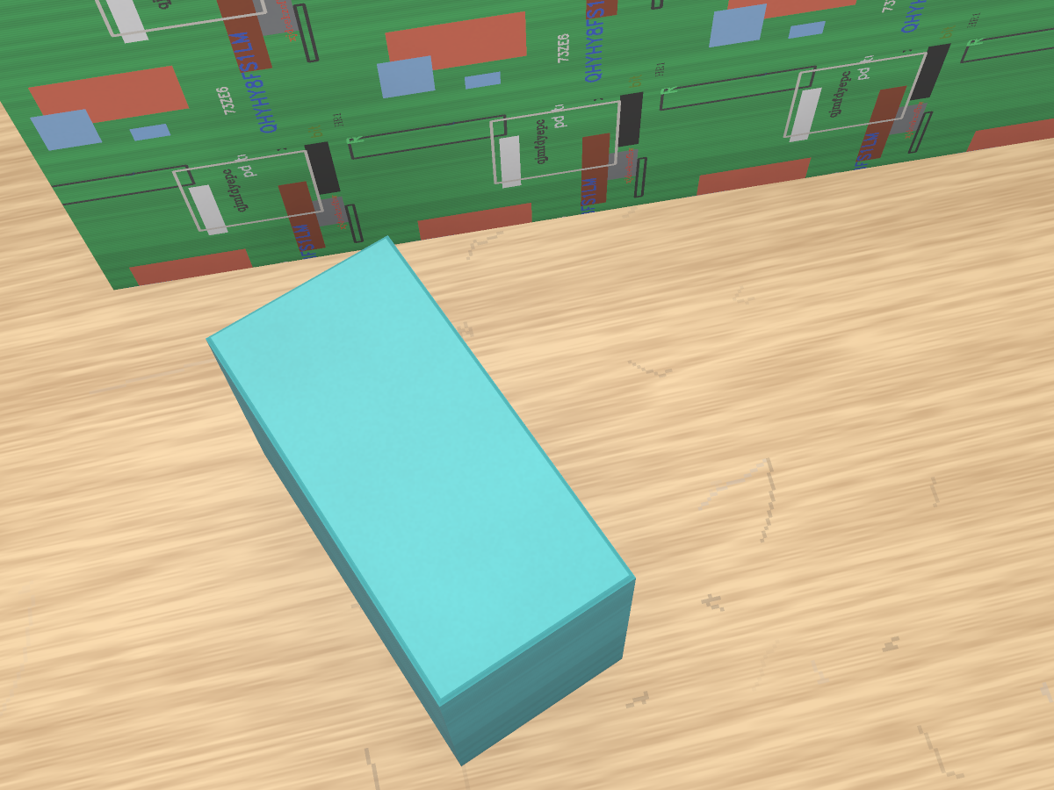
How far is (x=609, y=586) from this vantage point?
0.216 metres

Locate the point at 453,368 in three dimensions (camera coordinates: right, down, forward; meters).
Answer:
(-0.012, -0.004, 0.232)

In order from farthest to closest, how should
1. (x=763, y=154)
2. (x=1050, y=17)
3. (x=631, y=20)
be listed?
1. (x=763, y=154)
2. (x=1050, y=17)
3. (x=631, y=20)

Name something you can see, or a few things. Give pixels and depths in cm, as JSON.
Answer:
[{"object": "box", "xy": [429, 497], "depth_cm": 22.2}]

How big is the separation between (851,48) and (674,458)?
0.087 m

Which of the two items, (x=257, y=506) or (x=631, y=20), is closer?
(x=631, y=20)

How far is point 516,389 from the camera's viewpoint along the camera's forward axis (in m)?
0.289

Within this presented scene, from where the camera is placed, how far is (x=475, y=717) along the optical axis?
0.230m

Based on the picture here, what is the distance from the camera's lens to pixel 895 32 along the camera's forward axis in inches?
10.46

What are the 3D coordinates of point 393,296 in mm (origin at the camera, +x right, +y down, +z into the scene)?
(-23, -17, 238)

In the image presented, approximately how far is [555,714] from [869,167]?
0.139m

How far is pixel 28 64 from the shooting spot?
0.232 meters

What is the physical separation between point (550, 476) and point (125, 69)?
10.0 centimetres

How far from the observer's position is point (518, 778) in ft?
0.840

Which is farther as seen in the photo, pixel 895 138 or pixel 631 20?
pixel 895 138

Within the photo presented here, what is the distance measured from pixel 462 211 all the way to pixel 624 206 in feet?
0.120

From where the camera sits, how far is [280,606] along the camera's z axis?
27.1cm

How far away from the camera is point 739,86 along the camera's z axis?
0.894 feet
